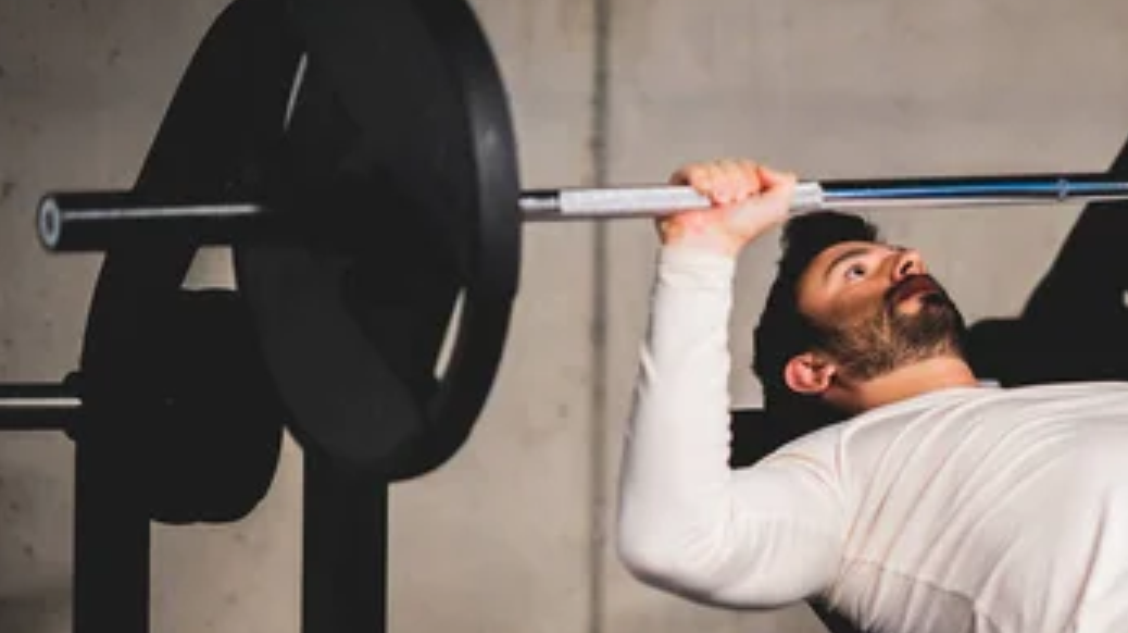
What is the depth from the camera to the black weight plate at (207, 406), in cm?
424.4
